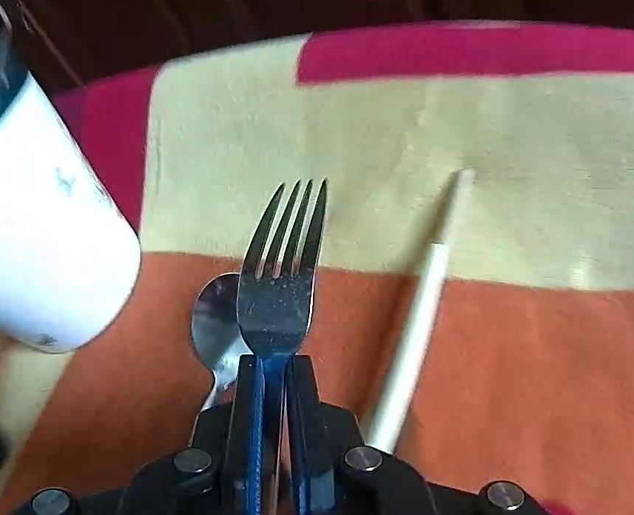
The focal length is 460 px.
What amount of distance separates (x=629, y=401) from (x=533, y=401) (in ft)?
0.118

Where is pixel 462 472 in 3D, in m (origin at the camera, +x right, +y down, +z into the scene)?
(0.048, 0.068, 0.130)

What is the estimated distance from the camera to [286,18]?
610 millimetres

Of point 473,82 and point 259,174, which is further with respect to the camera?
point 259,174

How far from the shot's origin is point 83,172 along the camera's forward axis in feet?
0.636

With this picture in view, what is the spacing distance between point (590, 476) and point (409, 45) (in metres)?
0.177

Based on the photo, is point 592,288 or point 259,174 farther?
point 259,174

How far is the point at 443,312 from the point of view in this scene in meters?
0.163

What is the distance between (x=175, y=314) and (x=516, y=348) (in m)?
0.147

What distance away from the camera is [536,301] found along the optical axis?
0.153 m

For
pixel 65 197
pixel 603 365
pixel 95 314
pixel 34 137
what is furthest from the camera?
pixel 95 314

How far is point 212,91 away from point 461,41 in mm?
125

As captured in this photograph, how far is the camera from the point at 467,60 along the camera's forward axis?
0.167 metres

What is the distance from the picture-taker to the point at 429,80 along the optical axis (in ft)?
0.571

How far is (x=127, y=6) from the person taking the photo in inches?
25.37

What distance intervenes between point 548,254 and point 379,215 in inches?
2.78

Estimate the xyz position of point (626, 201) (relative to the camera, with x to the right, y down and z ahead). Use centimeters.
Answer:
(11.7, -2.0, 14.2)

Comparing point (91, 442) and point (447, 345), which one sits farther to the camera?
point (91, 442)

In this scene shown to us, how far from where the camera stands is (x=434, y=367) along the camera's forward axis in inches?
6.05

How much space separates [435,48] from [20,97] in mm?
172

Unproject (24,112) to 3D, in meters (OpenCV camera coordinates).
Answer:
(-0.116, -0.059, 0.149)

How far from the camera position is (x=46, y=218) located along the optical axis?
0.546 feet

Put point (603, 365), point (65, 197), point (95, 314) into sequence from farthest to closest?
1. point (95, 314)
2. point (65, 197)
3. point (603, 365)
